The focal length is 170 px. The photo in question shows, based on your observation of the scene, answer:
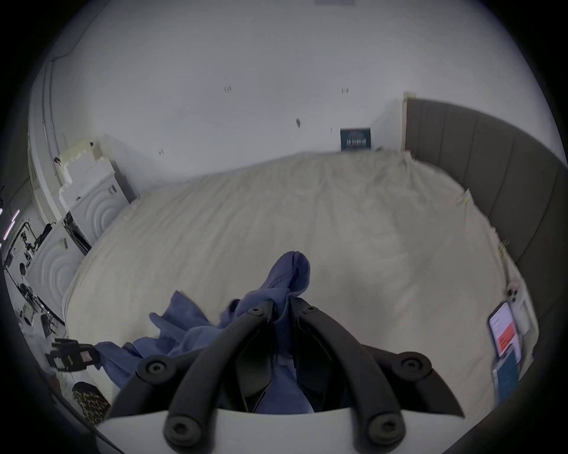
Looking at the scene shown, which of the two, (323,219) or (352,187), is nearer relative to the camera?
(323,219)

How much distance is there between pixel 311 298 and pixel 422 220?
332mm

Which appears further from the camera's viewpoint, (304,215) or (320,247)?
(304,215)

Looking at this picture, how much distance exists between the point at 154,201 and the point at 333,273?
1.097 m

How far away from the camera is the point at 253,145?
0.906m

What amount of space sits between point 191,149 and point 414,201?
121.5 centimetres

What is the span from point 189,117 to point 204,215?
2.468 ft

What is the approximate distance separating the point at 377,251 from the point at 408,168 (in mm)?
457

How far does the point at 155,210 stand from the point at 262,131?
0.731m

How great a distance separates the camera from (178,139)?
0.885 metres

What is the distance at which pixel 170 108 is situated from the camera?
0.737m

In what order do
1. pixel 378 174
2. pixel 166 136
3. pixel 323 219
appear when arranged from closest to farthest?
pixel 323 219 < pixel 378 174 < pixel 166 136

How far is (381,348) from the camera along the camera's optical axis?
181 mm

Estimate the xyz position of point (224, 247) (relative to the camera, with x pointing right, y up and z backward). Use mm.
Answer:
(-151, -52, -408)

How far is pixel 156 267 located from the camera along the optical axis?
0.393 meters

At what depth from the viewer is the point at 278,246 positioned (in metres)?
0.377

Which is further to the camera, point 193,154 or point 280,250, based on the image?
point 193,154

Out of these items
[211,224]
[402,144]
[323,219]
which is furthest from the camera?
[402,144]

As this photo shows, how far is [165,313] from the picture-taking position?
0.842ft

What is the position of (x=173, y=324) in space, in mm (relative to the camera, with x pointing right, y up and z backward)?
(-211, -183, -238)

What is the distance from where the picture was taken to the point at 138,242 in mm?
515

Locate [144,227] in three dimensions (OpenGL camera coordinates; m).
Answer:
(-0.649, 0.000, -0.605)

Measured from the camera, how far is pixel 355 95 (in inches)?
25.88
